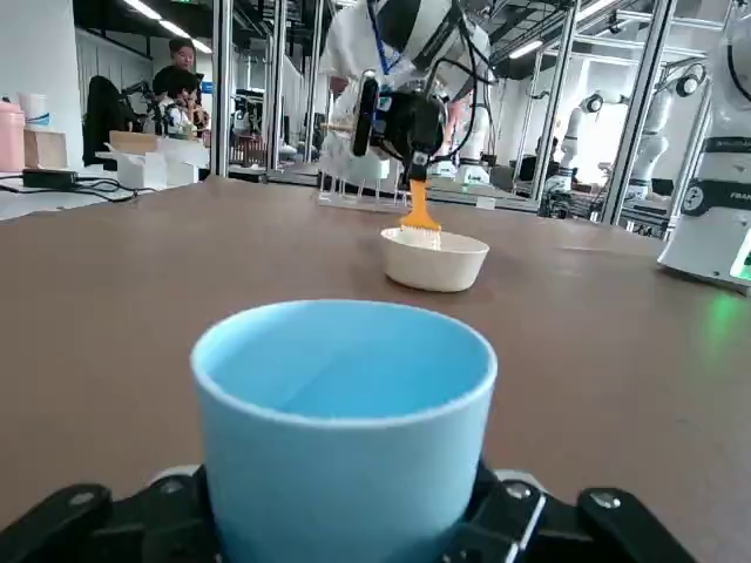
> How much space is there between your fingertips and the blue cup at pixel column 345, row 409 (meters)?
It's 0.021 meters.
